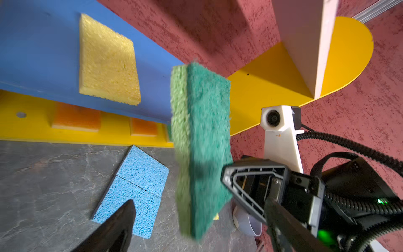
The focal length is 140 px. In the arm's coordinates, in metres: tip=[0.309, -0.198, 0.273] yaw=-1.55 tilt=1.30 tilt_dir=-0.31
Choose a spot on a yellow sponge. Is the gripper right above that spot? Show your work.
Yellow sponge: at (107, 61)
Going straight down, the gripper lands at: (192, 208)
Offset right in the image ≈ -0.084 m
Offset up in the image ≈ 0.180 m
Image right, in the arm's axes = (cos(yaw), sin(yaw)) = (cos(-1.55), sin(-1.55)) = (0.021, -1.000)
Image up, in the arm's axes = (-sin(yaw), cos(yaw)) = (1.000, 0.021)
Move = offset right × image right + offset up × image up = -0.084 × (0.021, -1.000) + 0.180 × (1.000, 0.021) = (0.178, 0.088) m
Target = tip + move = (0.309, -0.198) + (0.178, 0.088) = (0.487, -0.110) m
Distance to move = √(0.178² + 0.088²) = 0.199 m
Lined up (within 0.02 m)? 0.199 ≥ 0.02, so no
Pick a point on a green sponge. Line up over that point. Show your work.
Green sponge: at (205, 142)
Going straight down, the gripper lands at: (192, 208)
Offset right in the image ≈ -0.009 m, ignoring height (the point only appears right of the landing spot because of the viewpoint)
Offset up in the image ≈ 0.037 m
Image right, in the arm's axes = (cos(yaw), sin(yaw)) = (cos(-1.55), sin(-1.55)) = (0.021, -1.000)
Image up, in the arm's axes = (-sin(yaw), cos(yaw)) = (1.000, 0.021)
Move = offset right × image right + offset up × image up = -0.009 × (0.021, -1.000) + 0.037 × (1.000, 0.021) = (0.037, 0.010) m
Target = tip + move = (0.309, -0.198) + (0.037, 0.010) = (0.346, -0.188) m
Distance to move = √(0.037² + 0.010²) = 0.038 m
Lined up before the move (within 0.02 m)? 0.038 ≥ 0.02, so no
